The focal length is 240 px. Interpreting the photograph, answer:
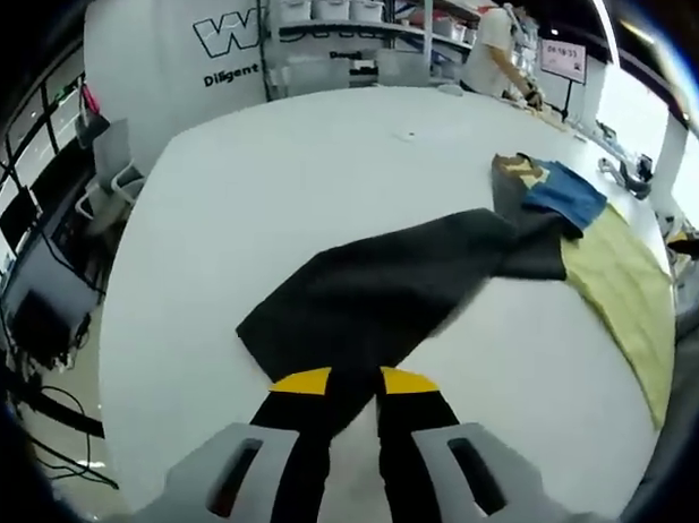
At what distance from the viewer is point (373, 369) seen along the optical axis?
0.120 m

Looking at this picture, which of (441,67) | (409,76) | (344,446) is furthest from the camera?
(441,67)

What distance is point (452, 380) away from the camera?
0.382 ft

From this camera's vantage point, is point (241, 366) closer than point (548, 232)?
Yes

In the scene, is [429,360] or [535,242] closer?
[429,360]

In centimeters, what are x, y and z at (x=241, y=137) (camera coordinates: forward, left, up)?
(40.7, 21.9, 25.2)

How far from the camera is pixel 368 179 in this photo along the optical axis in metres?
0.257

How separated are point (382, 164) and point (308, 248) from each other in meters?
0.161

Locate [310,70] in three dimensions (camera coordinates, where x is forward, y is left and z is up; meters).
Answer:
(1.340, 0.288, 1.398)

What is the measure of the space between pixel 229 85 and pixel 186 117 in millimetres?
497

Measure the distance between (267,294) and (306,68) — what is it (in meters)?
1.868

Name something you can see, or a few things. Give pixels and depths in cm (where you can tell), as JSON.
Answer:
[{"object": "white table", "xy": [279, 174], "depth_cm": 27.5}, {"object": "yellow template", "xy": [624, 276]}]

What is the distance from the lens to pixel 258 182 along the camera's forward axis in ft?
0.873

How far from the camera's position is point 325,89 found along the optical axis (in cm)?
143.9

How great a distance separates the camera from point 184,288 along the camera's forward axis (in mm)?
166

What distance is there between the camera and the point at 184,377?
0.386 feet

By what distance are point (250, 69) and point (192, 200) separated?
7.597 feet

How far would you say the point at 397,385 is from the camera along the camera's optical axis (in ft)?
0.283
